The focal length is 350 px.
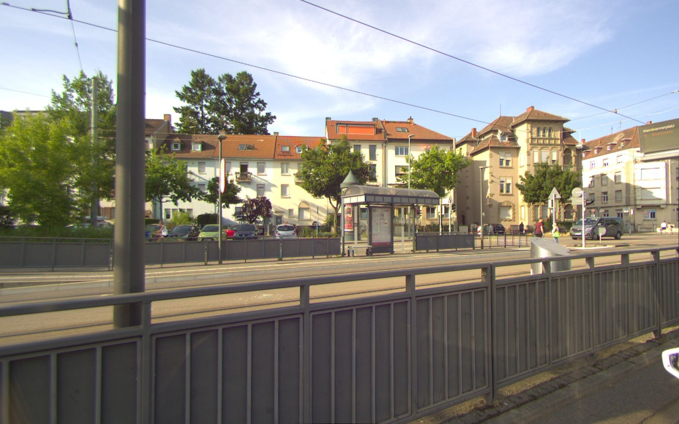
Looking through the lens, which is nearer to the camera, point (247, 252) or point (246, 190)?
point (247, 252)

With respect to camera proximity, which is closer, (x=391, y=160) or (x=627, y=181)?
(x=391, y=160)

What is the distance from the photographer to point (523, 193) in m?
43.2

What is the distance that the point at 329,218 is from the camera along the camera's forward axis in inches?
1701

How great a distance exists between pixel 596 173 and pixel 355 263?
249ft

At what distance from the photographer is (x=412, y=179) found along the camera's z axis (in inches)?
1609

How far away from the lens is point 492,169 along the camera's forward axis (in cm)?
5154

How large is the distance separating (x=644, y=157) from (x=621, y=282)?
6194 millimetres

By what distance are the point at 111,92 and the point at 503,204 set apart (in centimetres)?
5643

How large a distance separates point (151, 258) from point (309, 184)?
27.2m

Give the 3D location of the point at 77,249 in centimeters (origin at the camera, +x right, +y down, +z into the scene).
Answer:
(-815, 102, 1073)

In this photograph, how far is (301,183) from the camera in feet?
128

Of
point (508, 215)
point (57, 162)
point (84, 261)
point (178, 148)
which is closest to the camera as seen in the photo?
point (84, 261)

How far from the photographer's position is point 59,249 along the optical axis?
34.4 ft

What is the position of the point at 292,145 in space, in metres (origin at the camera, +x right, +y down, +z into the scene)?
(-7.18, -9.63, 50.38)

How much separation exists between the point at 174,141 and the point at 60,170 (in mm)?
30855

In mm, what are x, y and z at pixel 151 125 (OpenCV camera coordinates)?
(-26034, -11733, 47697)

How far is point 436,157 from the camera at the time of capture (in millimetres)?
39202

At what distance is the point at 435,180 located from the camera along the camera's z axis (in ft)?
130

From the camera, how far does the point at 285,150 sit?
48967mm

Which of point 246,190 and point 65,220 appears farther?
point 246,190

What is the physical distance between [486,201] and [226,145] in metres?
38.4

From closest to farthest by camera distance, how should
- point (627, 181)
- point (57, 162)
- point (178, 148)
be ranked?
point (57, 162)
point (178, 148)
point (627, 181)
